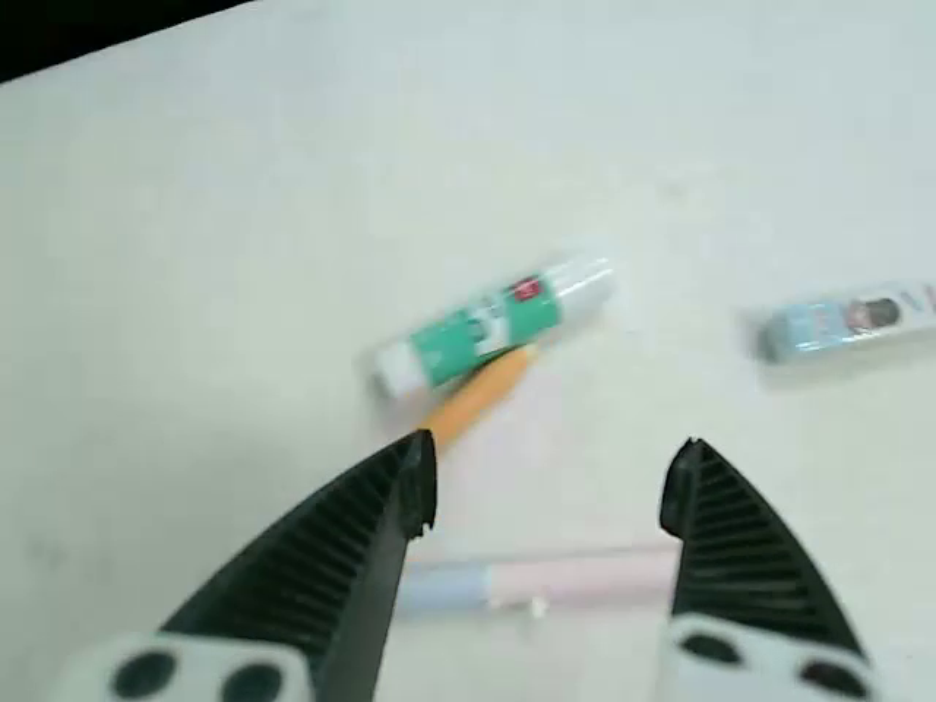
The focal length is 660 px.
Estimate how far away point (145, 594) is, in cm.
22.0
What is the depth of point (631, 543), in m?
0.22
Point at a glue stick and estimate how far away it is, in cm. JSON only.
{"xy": [490, 329], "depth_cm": 22.7}
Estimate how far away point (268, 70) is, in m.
0.28
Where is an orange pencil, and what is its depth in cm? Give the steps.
Position in the image: (476, 397)
Opposite edges: (469, 380), (493, 407)
Span in the image = sqrt((493 - 469)^2 + (407 - 380)^2) = 36 px
True span: about 1.3 cm
Depth = focal length * true span / span in the image = 660 * 1.3 / 36 = 23.8 cm
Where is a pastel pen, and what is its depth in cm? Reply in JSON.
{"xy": [541, 581], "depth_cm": 21.5}
